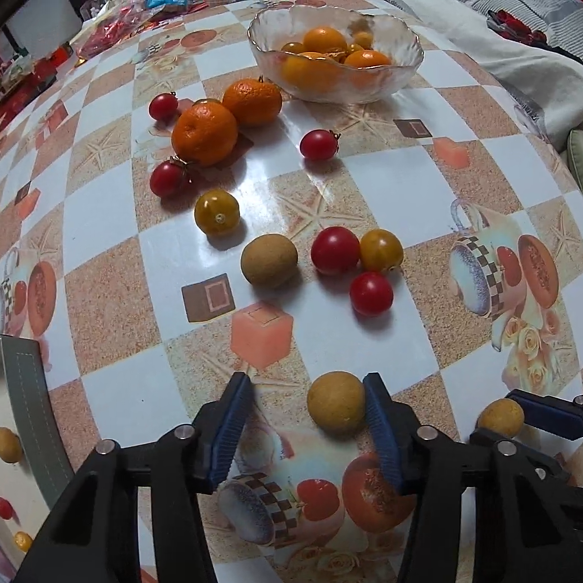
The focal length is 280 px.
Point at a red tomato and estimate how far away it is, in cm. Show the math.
Position in the image: (335, 248)
Opposite edges: (310, 250), (359, 250)
Size in the image = 359 − 310 = 49 px
True size ≈ 2.2 cm
Distance from the camera = focal length × true size ÷ size in the image = 280 × 2.2 ÷ 49 = 12.6 cm
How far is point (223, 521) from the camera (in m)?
0.112
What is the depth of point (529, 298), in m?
0.140
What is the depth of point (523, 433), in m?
0.125
